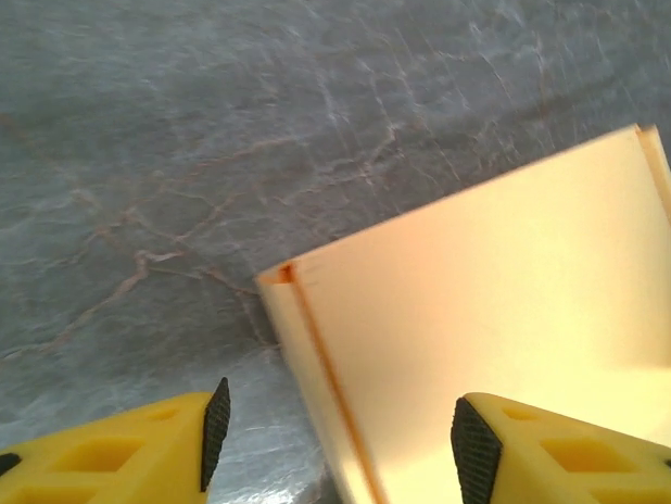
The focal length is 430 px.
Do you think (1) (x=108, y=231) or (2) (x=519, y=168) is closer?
(1) (x=108, y=231)

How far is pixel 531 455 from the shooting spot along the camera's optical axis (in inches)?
2.51

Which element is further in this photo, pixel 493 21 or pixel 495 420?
pixel 493 21

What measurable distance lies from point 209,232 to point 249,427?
0.070 m

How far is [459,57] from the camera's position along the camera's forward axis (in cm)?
18.5

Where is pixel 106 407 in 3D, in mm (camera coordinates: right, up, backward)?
(-75, -51, -138)

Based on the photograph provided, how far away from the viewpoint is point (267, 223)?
15.7 centimetres

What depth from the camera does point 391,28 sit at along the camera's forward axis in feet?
0.578

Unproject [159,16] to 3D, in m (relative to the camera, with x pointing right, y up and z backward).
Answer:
(-0.062, 0.083, -0.149)

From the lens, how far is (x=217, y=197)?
0.498ft

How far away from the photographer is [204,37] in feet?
0.504

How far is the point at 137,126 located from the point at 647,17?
0.253m

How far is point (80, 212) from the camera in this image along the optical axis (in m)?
0.139

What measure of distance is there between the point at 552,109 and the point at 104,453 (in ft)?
0.703

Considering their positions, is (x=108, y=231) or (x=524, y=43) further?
(x=524, y=43)

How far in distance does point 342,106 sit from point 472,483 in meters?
0.135

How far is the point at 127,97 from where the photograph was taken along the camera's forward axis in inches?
5.70
